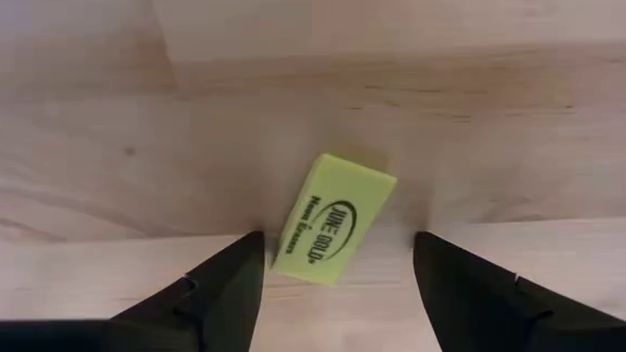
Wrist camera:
Euclidean distance the wooden table seen at column 94, row 149 to the yellow eraser seen at column 332, row 217: 7 cm
Euclidean distance pixel column 531, row 259 to pixel column 186, row 173: 11 cm
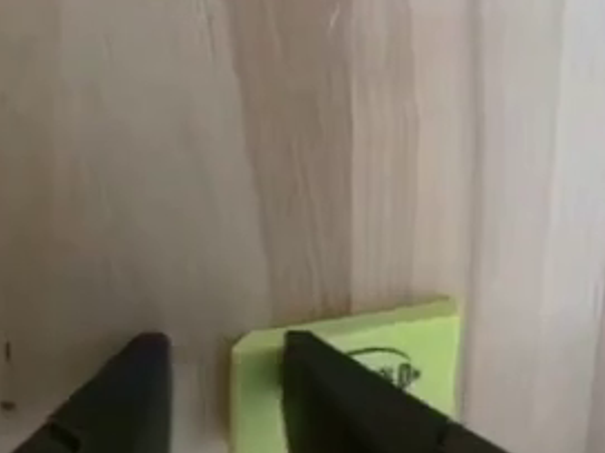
Euclidean distance the small flat yellow eraser seen at column 257, row 405 to pixel column 447, row 262: 4 cm
Euclidean distance pixel column 168, row 152 to pixel column 45, row 409: 4 cm
